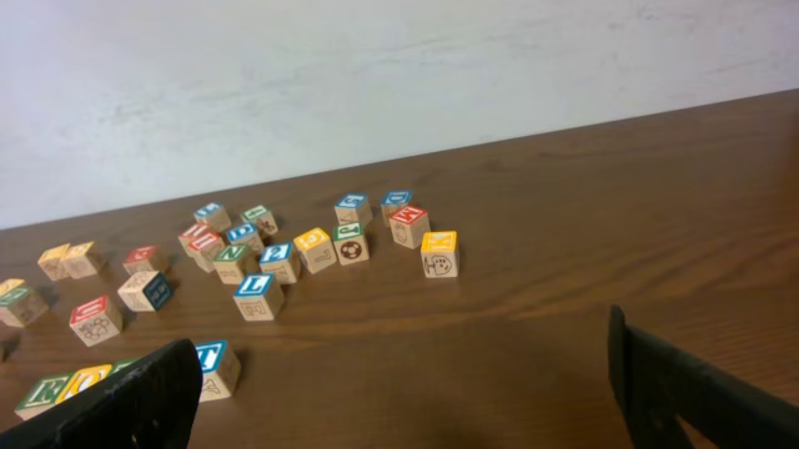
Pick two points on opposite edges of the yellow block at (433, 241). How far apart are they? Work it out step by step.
Physical size ~ 3.0 cm
Edges: (422, 242), (455, 240)
Apparent size = sqrt((455 - 422)**2 + (242 - 240)**2) = 33 px
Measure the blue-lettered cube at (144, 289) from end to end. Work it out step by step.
Physical size ~ 4.3 cm
Edges: (131, 276), (161, 306)
Apparent size = sqrt((161 - 131)**2 + (306 - 276)**2) = 42 px
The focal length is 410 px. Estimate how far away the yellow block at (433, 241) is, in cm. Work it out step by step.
Distance from the camera = focal length * physical size / apparent size = 410 * 3.0 / 33 = 37.3 cm
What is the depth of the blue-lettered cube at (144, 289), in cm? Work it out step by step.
Distance from the camera = focal length * physical size / apparent size = 410 * 4.3 / 42 = 42.0 cm
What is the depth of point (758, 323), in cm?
26.9
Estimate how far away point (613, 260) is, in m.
0.346
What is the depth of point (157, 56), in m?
0.546
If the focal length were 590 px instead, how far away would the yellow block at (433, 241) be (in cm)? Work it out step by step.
Distance from the camera = focal length * physical size / apparent size = 590 * 3.0 / 33 = 53.6 cm
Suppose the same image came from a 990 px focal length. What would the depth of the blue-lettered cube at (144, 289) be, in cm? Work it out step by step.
Distance from the camera = focal length * physical size / apparent size = 990 * 4.3 / 42 = 101.4 cm
